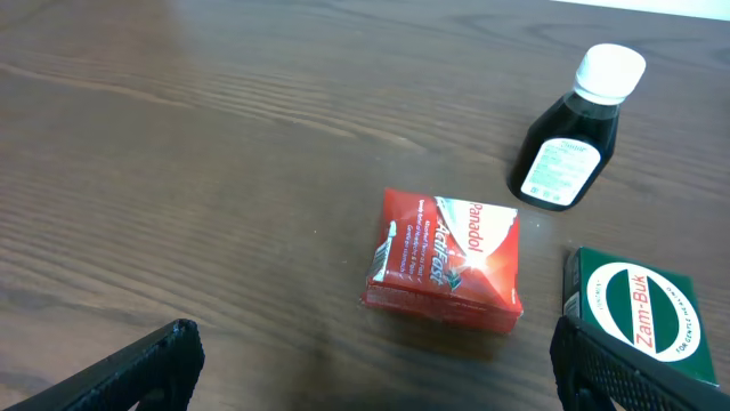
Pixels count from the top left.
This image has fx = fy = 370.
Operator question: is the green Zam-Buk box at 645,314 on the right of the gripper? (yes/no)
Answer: yes
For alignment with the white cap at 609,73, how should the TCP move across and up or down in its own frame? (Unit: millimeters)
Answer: You'd move 130 mm right and 49 mm up.
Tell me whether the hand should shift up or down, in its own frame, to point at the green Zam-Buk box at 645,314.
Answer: Move down.
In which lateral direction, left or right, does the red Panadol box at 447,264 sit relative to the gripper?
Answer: That's right.
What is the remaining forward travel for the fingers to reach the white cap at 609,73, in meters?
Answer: 0.138 m more.
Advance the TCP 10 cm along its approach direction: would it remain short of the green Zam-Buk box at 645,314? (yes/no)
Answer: no
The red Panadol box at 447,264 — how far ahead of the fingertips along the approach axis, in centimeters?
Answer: About 9.9 cm, forward only.
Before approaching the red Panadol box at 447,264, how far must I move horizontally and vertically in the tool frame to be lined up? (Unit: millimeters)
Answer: It's 44 mm right and 47 mm down.
